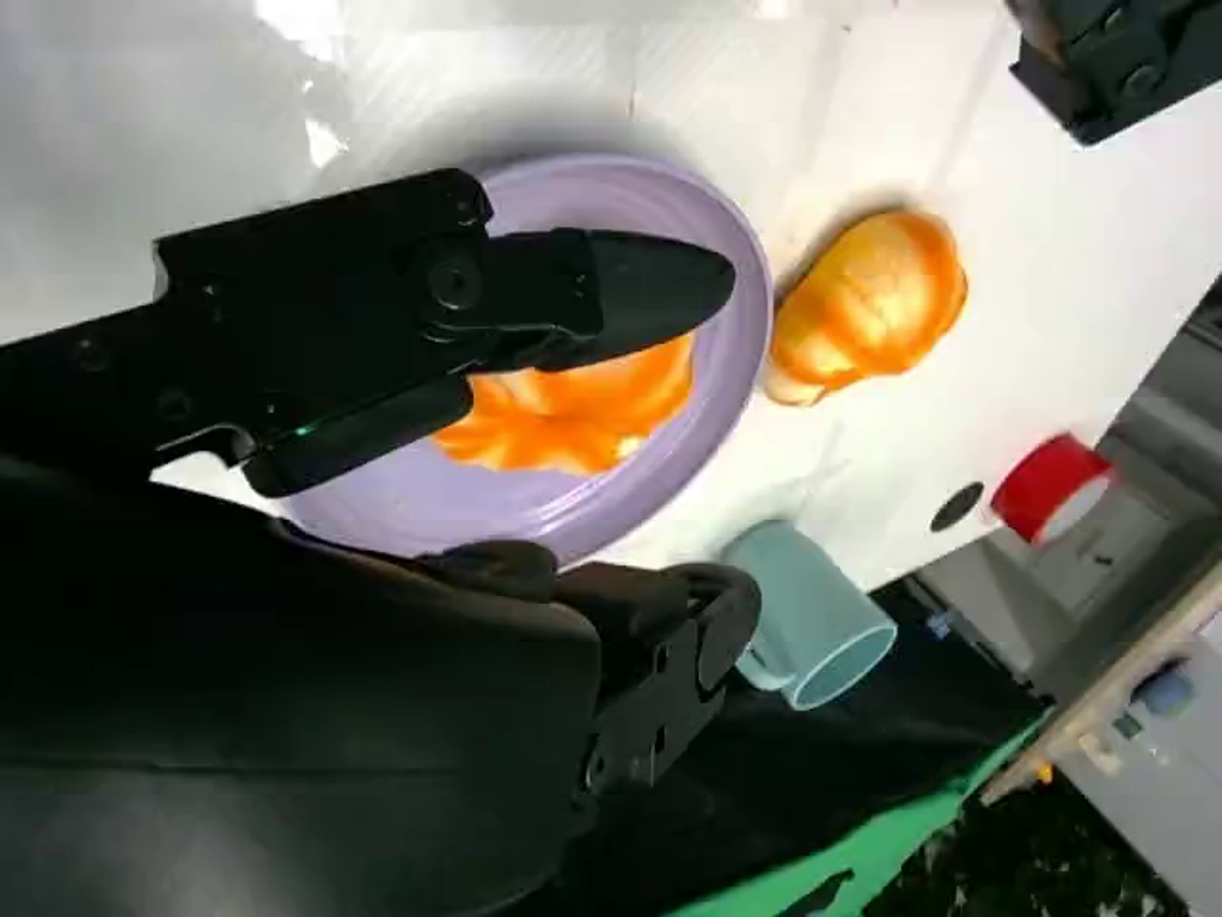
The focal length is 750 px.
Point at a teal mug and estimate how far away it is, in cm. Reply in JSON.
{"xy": [821, 639], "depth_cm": 42.5}
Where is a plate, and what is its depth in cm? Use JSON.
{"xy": [413, 501], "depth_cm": 29.5}
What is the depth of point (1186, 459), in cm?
180.9
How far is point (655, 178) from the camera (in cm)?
23.8
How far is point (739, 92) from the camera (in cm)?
25.6
